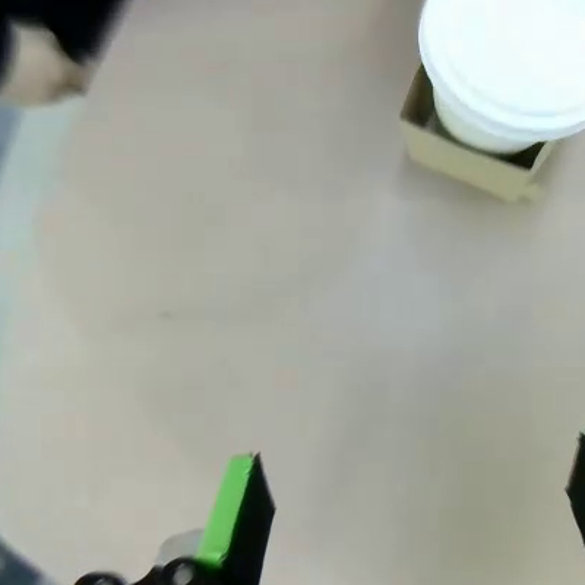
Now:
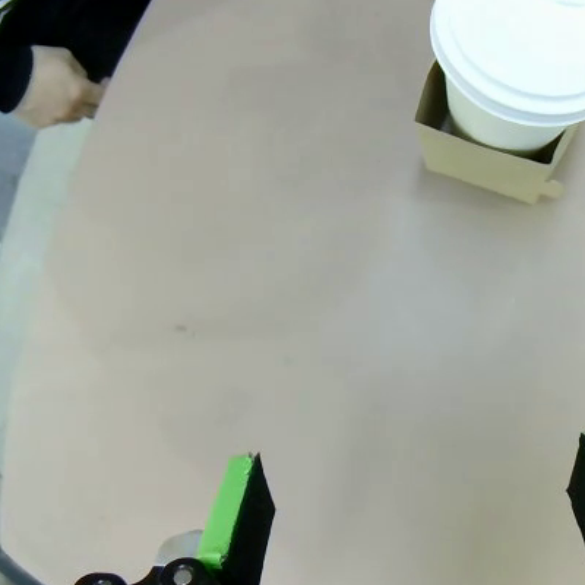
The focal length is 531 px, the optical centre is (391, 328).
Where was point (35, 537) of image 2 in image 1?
[26, 519]
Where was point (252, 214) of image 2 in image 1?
[238, 205]
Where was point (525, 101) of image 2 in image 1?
[509, 116]
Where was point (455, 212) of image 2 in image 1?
[439, 208]
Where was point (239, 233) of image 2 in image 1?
[225, 223]
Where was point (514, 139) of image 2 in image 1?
[496, 142]
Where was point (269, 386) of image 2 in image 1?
[254, 375]
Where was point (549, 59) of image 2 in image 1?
[534, 73]
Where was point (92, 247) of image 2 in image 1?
[80, 235]
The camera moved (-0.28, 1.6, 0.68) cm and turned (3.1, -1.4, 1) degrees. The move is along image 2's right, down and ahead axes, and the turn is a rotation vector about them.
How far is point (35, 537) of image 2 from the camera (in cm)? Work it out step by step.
Same point in image 1: (26, 519)
Lens distortion: too large to triangulate
Depth by eye ≈ 42.7 cm
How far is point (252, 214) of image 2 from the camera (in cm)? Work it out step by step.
Same point in image 1: (238, 205)
Lens distortion: too large to triangulate
Depth by eye ≈ 39.0 cm
